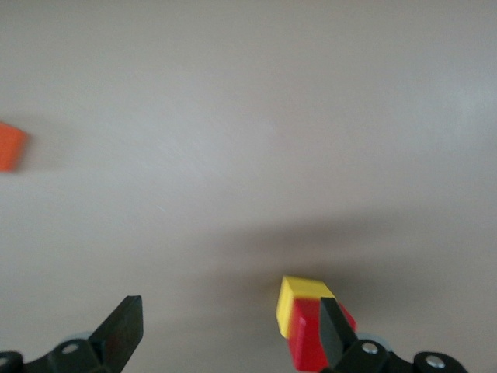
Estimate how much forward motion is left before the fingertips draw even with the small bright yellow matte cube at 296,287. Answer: Close to 15.2 cm.
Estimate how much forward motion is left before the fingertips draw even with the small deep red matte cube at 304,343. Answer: Close to 8.7 cm.
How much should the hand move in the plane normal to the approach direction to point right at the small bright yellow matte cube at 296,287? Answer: Go 5.8 cm to the right and 5.6 cm down.
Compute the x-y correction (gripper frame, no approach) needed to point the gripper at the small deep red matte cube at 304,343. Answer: The in-plane displacement from the gripper axis to the small deep red matte cube at 304,343 amounts to 5.7 cm to the right and 7.8 cm down.
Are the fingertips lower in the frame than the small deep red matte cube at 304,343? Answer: No.
